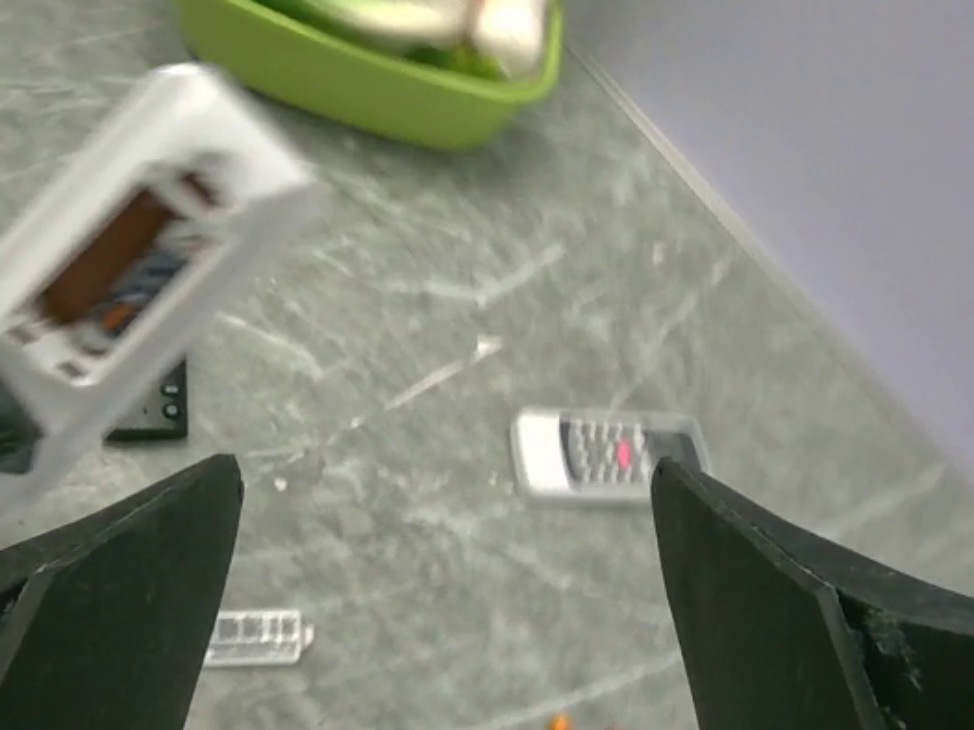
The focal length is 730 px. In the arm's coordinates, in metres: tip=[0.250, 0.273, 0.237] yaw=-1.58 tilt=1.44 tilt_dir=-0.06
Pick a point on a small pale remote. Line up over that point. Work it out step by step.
Small pale remote: pixel (573, 454)
Going straight down, the gripper lands at: (279, 673)
Error right in the image: about 0.151 m
Error up in the image: about 0.132 m
Image right, in the arm's axes = (cos(yaw), sin(yaw)) = (cos(-1.58), sin(-1.58)) = (-0.009, -1.000)
Image up, in the arm's axes = (-sin(yaw), cos(yaw)) = (1.000, -0.009)
Move = error right * image right + error up * image up = 0.151 * (-0.009, -1.000) + 0.132 * (1.000, -0.009) = (0.131, -0.152) m
New position = tip + move = (0.250, 0.273) + (0.131, -0.152) = (0.381, 0.121) m
Distance to move = sqrt(0.131^2 + (-0.152)^2) = 0.201 m
Lined up before the move (within 0.02 m)? 0.201 >= 0.02, so no
